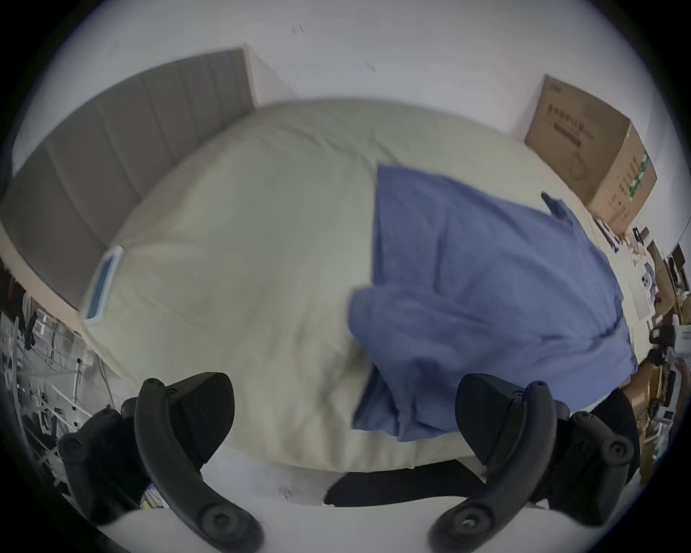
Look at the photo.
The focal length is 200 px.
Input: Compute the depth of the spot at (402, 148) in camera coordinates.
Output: about 383 millimeters
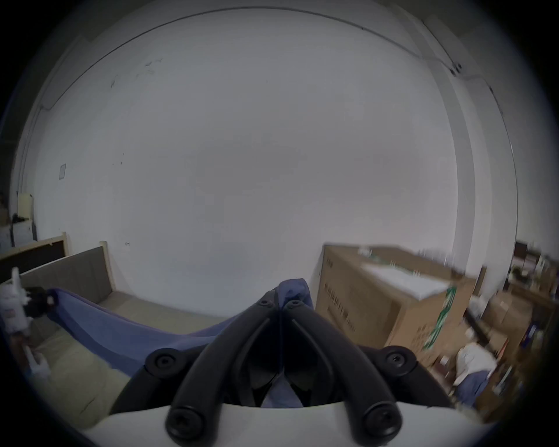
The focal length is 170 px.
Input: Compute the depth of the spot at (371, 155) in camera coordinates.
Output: about 832 millimeters
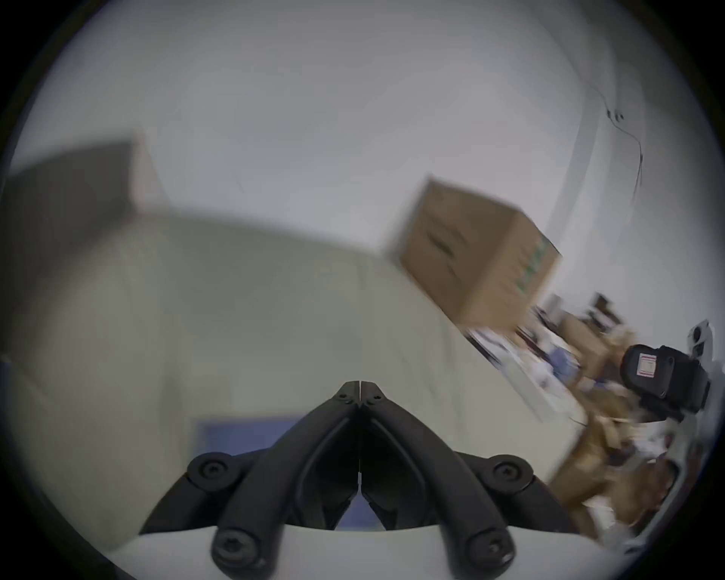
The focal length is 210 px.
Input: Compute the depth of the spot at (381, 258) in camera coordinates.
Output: about 1206 millimeters
